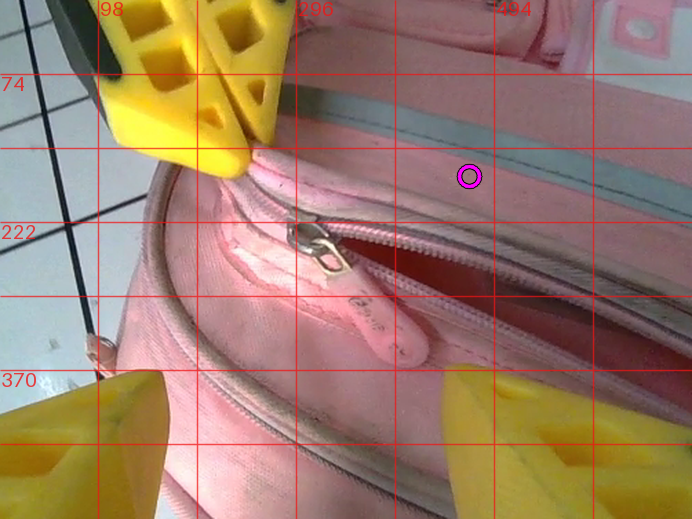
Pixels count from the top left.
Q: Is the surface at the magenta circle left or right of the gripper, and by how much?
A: 4.6 cm to the right
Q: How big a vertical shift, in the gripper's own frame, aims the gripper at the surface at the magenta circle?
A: 1.2 cm up
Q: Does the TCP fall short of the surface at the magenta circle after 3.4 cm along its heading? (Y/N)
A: Y
